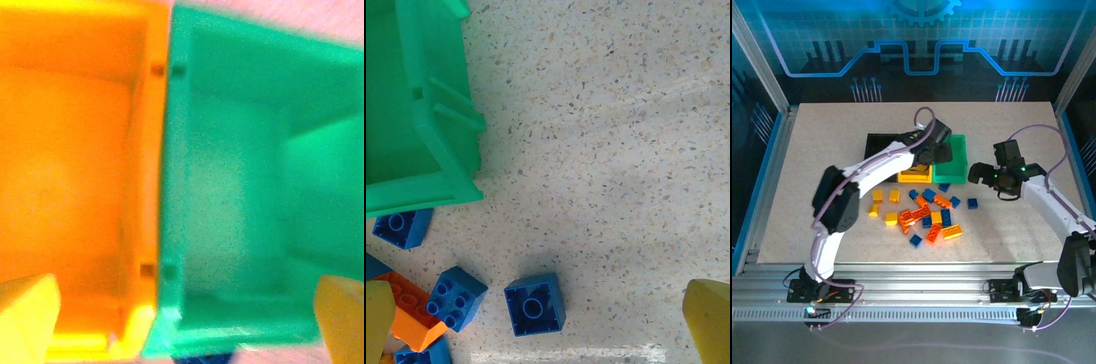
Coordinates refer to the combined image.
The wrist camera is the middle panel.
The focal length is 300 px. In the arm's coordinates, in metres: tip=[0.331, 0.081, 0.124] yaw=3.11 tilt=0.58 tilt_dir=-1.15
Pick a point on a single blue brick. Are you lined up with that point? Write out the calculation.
Single blue brick: pixel (532, 305)
Spot straight below the gripper: (582, 244)
Error right in the image ≈ -0.032 m
Error up in the image ≈ -0.039 m
Image right, in the arm's axes = (cos(yaw), sin(yaw)) = (cos(3.11), sin(3.11)) = (-1.000, 0.032)
Image up, in the arm's axes = (-sin(yaw), cos(yaw)) = (-0.032, -1.000)
Move = error right × image right + error up × image up = -0.032 × (-1.000, 0.032) + (-0.039) × (-0.032, -1.000) = (0.033, 0.038) m
Goal = tip + move = (0.331, 0.081) + (0.033, 0.038) = (0.364, 0.119) m
Length of the move = √(0.033² + 0.038²) = 0.050 m
Lined up (within 0.02 m)? 0.050 ≥ 0.02, so no
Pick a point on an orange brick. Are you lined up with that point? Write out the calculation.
Orange brick: pixel (415, 311)
Spot straight below the gripper: (582, 244)
Error right in the image ≈ -0.117 m
Error up in the image ≈ -0.049 m
Image right, in the arm's axes = (cos(yaw), sin(yaw)) = (cos(3.11), sin(3.11)) = (-1.000, 0.032)
Image up, in the arm's axes = (-sin(yaw), cos(yaw)) = (-0.032, -1.000)
Move = error right × image right + error up × image up = -0.117 × (-1.000, 0.032) + (-0.049) × (-0.032, -1.000) = (0.119, 0.045) m
Goal = tip + move = (0.331, 0.081) + (0.119, 0.045) = (0.450, 0.126) m
Length of the move = √(0.119² + 0.045²) = 0.127 m
Lined up (within 0.02 m)? 0.127 ≥ 0.02, so no
